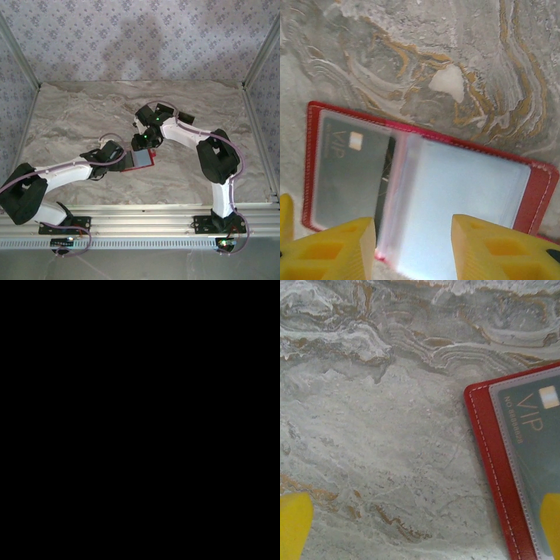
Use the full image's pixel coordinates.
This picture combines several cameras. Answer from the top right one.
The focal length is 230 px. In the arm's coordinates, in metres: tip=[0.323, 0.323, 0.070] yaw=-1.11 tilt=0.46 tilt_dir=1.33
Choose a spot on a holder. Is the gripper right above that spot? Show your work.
Holder: at (413, 251)
Where the gripper would land: (442, 185)
Gap right in the image: about -0.021 m
Gap up in the image: about -0.050 m
Image right, in the arm's axes = (cos(yaw), sin(yaw)) = (cos(-1.11), sin(-1.11)) = (0.445, -0.896)
Image up, in the arm's axes = (-sin(yaw), cos(yaw)) = (0.896, 0.445)
Move = gap right * image right + gap up * image up = -0.021 * (0.445, -0.896) + (-0.050) * (0.896, 0.445) = (-0.054, -0.003) m
New position = tip + move = (0.323, 0.323) + (-0.054, -0.003) = (0.269, 0.320) m
Length of the move = sqrt((-0.054)^2 + (-0.003)^2) = 0.054 m
Lined up (within 0.02 m)? 0.054 >= 0.02, so no
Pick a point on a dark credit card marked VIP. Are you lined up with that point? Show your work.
Dark credit card marked VIP: at (349, 175)
Where the gripper would land: (442, 185)
Gap right in the image: about -0.069 m
Gap up in the image: about 0.001 m
Image right, in the arm's axes = (cos(yaw), sin(yaw)) = (cos(-1.11), sin(-1.11)) = (0.445, -0.896)
Image up, in the arm's axes = (-sin(yaw), cos(yaw)) = (0.896, 0.445)
Move = gap right * image right + gap up * image up = -0.069 * (0.445, -0.896) + 0.001 * (0.896, 0.445) = (-0.030, 0.062) m
New position = tip + move = (0.323, 0.323) + (-0.030, 0.062) = (0.293, 0.385) m
Length of the move = sqrt((-0.030)^2 + 0.062^2) = 0.069 m
Lined up (within 0.02 m)? 0.069 >= 0.02, so no
